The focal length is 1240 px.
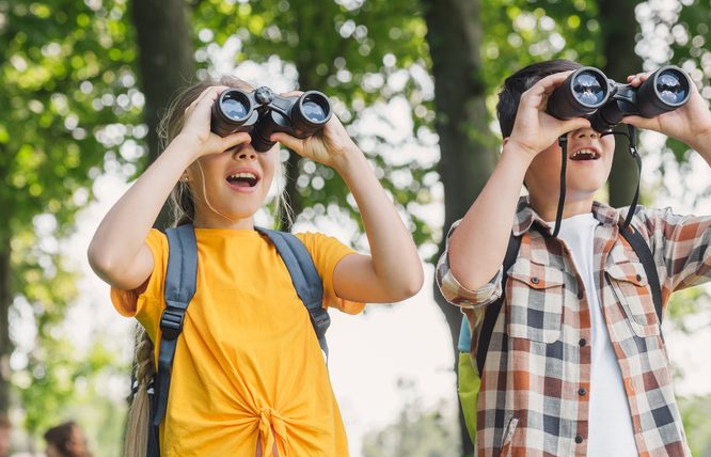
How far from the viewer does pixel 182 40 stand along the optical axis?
315 inches

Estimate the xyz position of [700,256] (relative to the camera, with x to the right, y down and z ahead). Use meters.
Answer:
(0.91, 0.08, 3.31)

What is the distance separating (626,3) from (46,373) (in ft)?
47.7

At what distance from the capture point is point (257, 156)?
3330mm

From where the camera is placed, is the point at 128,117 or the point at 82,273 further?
the point at 82,273

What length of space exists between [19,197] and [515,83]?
13093 millimetres

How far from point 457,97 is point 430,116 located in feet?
13.3

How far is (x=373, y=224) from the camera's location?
3190 millimetres

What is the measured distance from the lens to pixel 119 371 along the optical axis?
86.1 feet

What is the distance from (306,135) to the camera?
125 inches

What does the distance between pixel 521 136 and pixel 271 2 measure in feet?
37.5

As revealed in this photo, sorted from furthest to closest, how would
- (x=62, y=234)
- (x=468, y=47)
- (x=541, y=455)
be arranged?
(x=62, y=234) > (x=468, y=47) > (x=541, y=455)

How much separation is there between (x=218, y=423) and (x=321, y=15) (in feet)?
36.8

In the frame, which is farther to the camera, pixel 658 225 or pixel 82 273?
pixel 82 273

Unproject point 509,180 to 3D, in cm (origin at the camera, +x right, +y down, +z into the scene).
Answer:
(38, -12, 309)

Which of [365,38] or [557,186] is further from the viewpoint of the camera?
[365,38]

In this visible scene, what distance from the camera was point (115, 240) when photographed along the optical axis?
3.00 meters

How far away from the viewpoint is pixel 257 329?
3.19m

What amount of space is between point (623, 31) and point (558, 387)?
752cm

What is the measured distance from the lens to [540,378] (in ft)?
10.4

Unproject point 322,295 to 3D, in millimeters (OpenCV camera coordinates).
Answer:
(-88, 180, 3345)

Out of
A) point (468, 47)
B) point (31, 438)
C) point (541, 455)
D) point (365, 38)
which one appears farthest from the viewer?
point (31, 438)

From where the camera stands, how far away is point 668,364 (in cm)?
327
